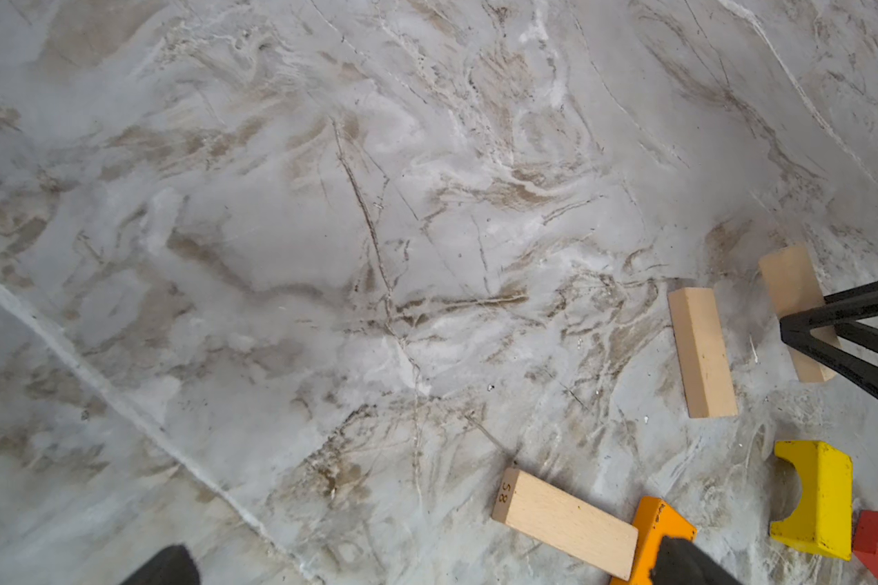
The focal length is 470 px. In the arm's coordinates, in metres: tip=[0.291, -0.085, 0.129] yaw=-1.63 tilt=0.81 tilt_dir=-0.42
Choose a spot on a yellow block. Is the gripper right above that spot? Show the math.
Yellow block: at (813, 495)
Where the gripper would land: (325, 509)
Offset right in the picture ~ 0.281 m
Offset up in the picture ~ -0.002 m
Picture right, in the arm's axes = (cos(yaw), sin(yaw)) = (cos(-1.63), sin(-1.63)) = (-0.059, -0.998)
Picture up, in the arm's axes = (-sin(yaw), cos(yaw)) = (0.998, -0.059)
Move = offset right * picture right + offset up * picture up = 0.281 * (-0.059, -0.998) + (-0.002) * (0.998, -0.059) = (-0.019, -0.280) m
Goal = tip + move = (0.291, -0.085) + (-0.019, -0.280) = (0.272, -0.365) m
Length of the move = sqrt((-0.019)**2 + (-0.280)**2) = 0.281 m
Lined up (within 0.02 m)? 0.281 >= 0.02, so no
